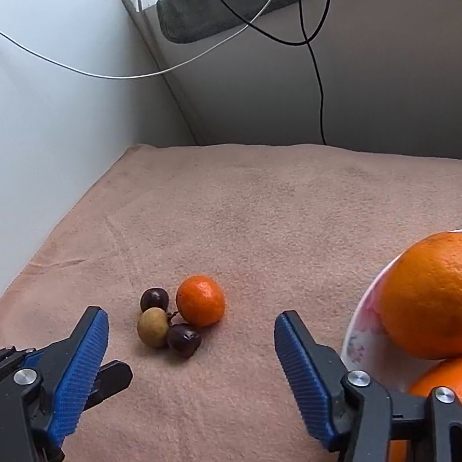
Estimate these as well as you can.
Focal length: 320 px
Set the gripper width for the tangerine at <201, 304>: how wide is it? About 3.4 cm.
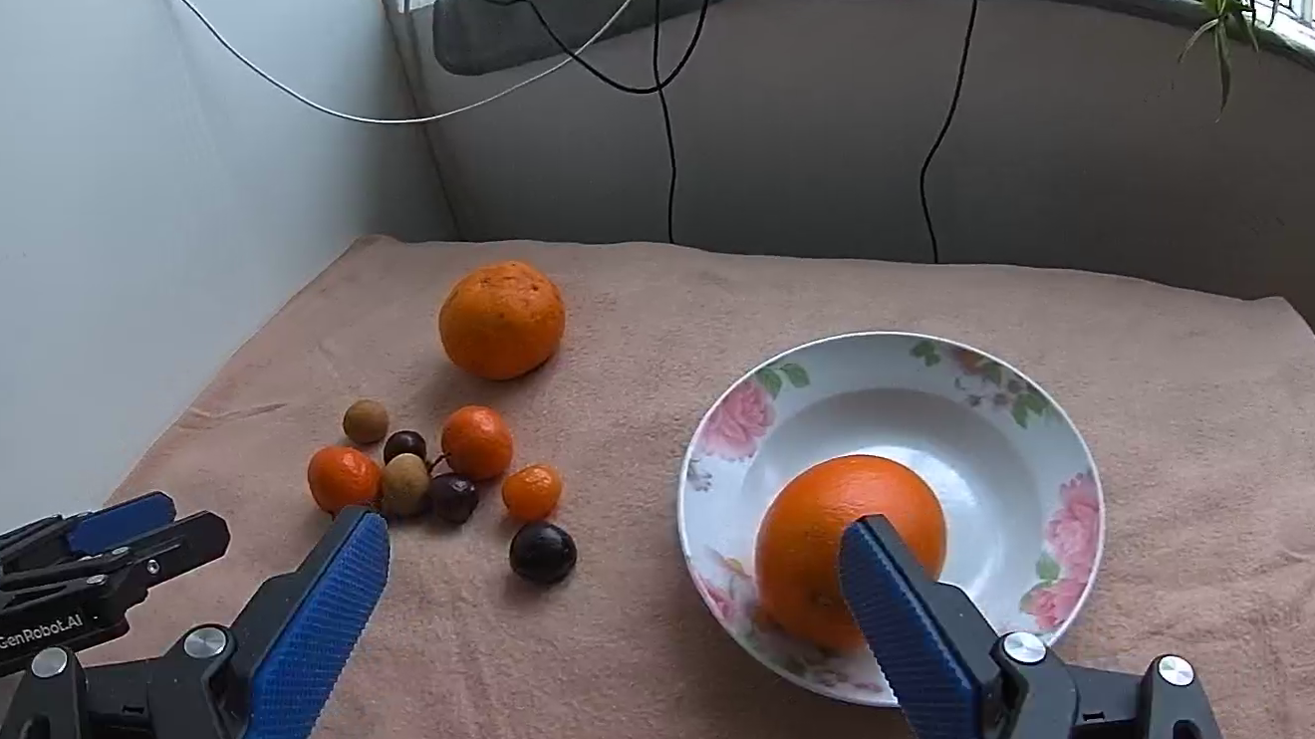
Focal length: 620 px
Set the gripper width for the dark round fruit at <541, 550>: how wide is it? About 2.8 cm.
